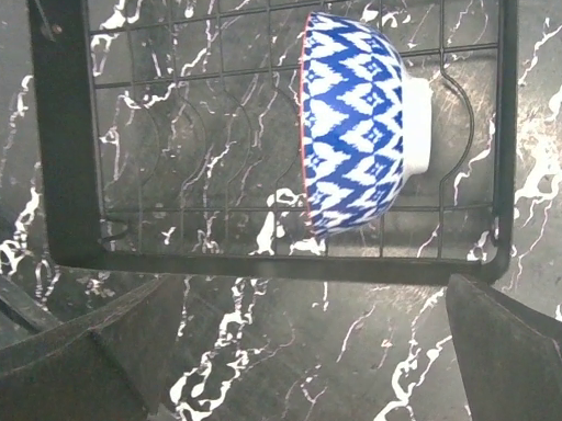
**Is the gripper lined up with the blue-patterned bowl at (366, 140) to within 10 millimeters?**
Nope.

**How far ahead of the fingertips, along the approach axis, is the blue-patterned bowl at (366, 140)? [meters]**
0.076 meters ahead.

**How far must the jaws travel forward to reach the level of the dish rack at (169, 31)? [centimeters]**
Around 24.8 centimeters forward.

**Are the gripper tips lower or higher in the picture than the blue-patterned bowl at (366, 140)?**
In the picture, the gripper tips appear lower than the blue-patterned bowl at (366, 140).

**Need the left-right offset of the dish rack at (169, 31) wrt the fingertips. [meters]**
0.099 meters to the left, more or less.

